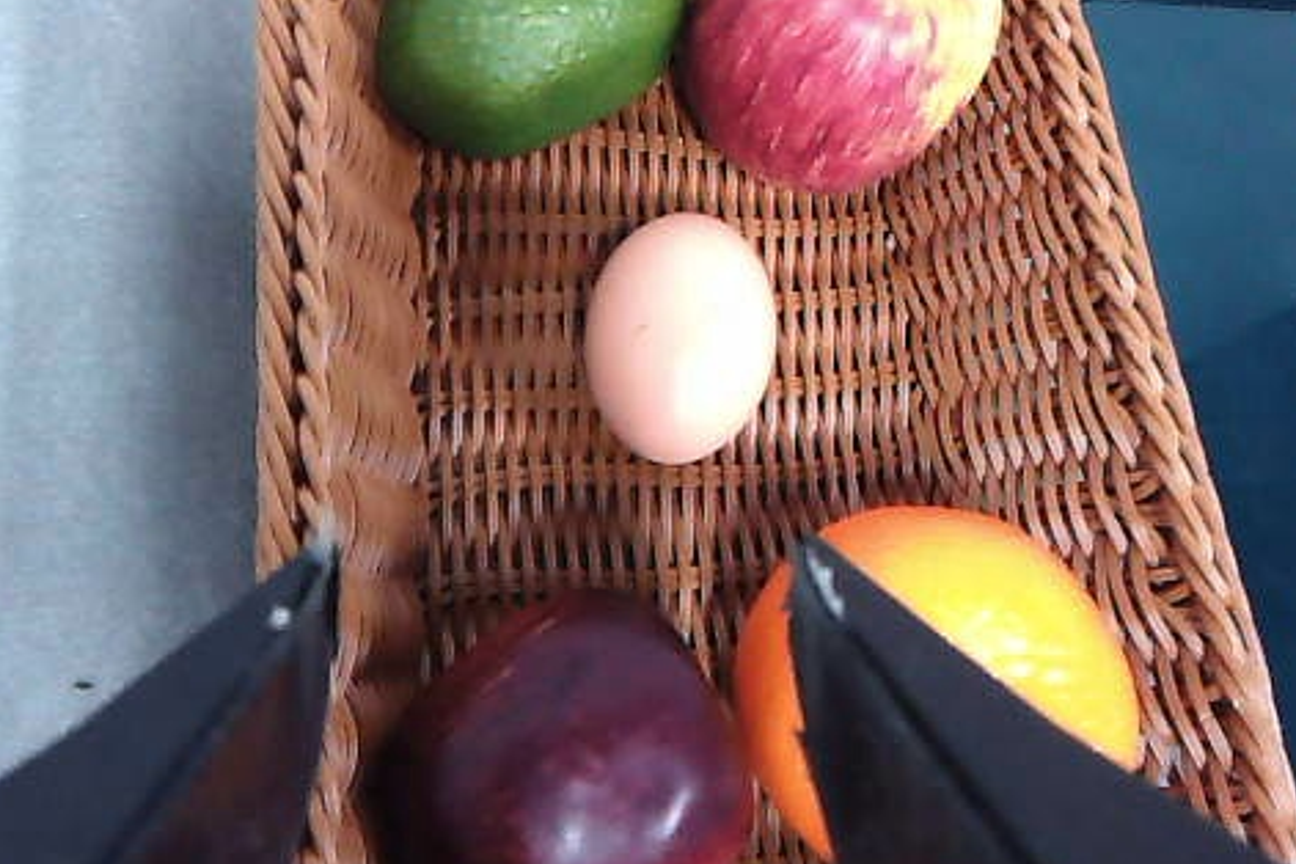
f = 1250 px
### Real dimensions only: which is smaller, the red-yellow apple or the egg?
(A) the red-yellow apple (B) the egg
(B) the egg

### Using the wicker basket @ (309, 169) as the anchor, say whether the dark tray @ (1286, 169) is right or left of it in the image.
(A) left (B) right
(B) right

### Which direction, right or left, gets the egg over to the dark tray @ (1286, 169)?
(A) right (B) left
(A) right

### To end up at the wicker basket @ (309, 169), does the dark tray @ (1286, 169) have to move farther from the camera or closer to it?
(A) closer (B) farther
(A) closer

### Left or right: which way does the dark red fruit @ (570, 788) travel to reach the wicker basket @ (309, 169) in this shot?
(A) right (B) left
(B) left

### Down or up in the picture: which way must the green fruit @ (529, 20) go to end up at the wicker basket @ (309, 169)?
(A) down (B) up
(A) down

